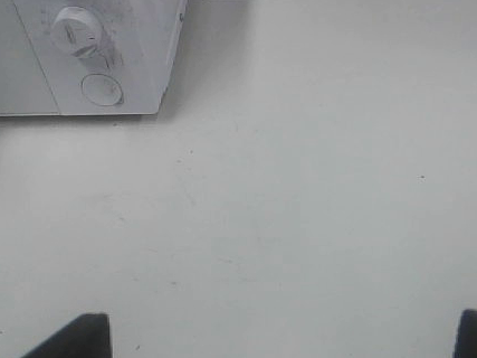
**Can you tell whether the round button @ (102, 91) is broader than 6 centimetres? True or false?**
False.

